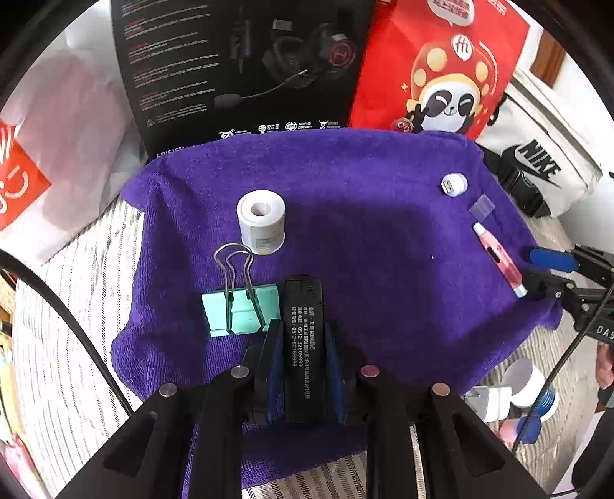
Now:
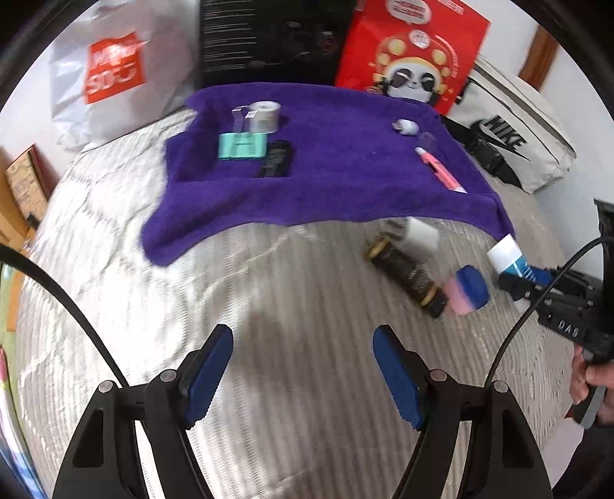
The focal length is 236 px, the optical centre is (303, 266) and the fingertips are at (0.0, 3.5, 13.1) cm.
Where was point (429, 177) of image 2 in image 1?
[491, 274]
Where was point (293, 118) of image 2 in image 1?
[304, 200]
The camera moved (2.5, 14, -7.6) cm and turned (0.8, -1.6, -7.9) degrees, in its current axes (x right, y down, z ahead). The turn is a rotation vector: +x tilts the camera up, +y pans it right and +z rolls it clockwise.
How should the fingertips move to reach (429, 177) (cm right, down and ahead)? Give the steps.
Match in image 1: (491, 274)
Lens distortion: too large to triangulate
Estimated depth ≈ 23.8 cm
Right of the camera ≈ 15.1 cm
Down from the camera ≈ -10.6 cm
From the fingertips = (right, down, depth) - fingertips = (15.1, -10.6, 23.8) - (0.0, 3.5, 13.1) = (15.1, -14.1, 10.7) cm
Between the fingers? no
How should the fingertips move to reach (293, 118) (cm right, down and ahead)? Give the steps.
Match in image 1: (304, 200)
Lens distortion: too large to triangulate
Estimated depth ≈ 25.5 cm
Right of the camera ≈ -1.2 cm
Down from the camera ≈ -18.7 cm
From the fingertips = (right, down, depth) - fingertips = (-1.2, -18.7, 25.5) - (0.0, 3.5, 13.1) = (-1.2, -22.2, 12.4) cm
Between the fingers? no
